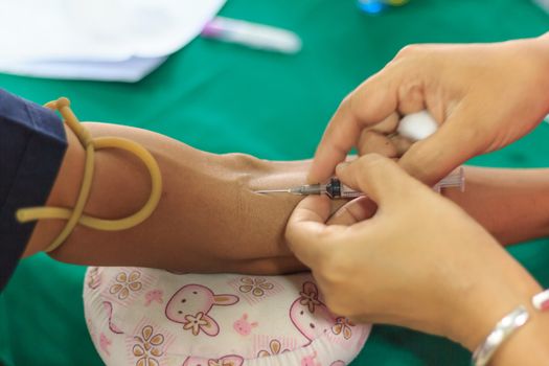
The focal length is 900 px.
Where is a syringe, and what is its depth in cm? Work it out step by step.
Position in the image: (349, 192)
Opposite edges: (257, 192), (464, 180)
Span in the image = √((464 - 257)² + (192 - 180)²) = 207 px
Actual span ≈ 12.1 cm
Depth = focal length × actual span / span in the image = 900 × 12.1 / 207 = 52.6 cm
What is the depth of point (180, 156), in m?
0.541
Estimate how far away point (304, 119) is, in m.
0.695
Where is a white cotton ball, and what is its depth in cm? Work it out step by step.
Position in the image: (417, 126)
Opposite edges: (396, 130), (436, 122)
Span in the image = √((436 - 396)² + (130 - 122)²) = 41 px
Actual span ≈ 2.3 cm
Depth = focal length × actual span / span in the image = 900 × 2.3 / 41 = 50.5 cm
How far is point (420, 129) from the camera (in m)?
0.501
